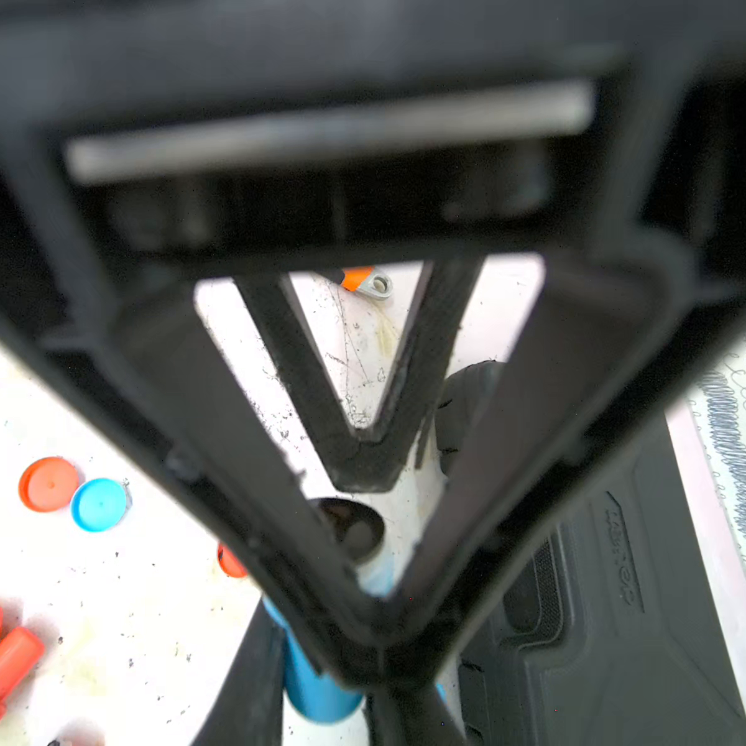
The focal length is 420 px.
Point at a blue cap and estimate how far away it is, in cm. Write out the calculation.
Location: (103, 498)
Edges: (80, 485), (117, 522)
Apparent size = sqrt((117 - 80)**2 + (522 - 485)**2) = 52 px
True size ~ 2.7 cm
Distance from the camera = focal length * true size / apparent size = 420 * 2.7 / 52 = 21.8 cm
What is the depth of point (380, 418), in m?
0.10
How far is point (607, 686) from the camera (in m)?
0.24
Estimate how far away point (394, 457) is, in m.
0.10
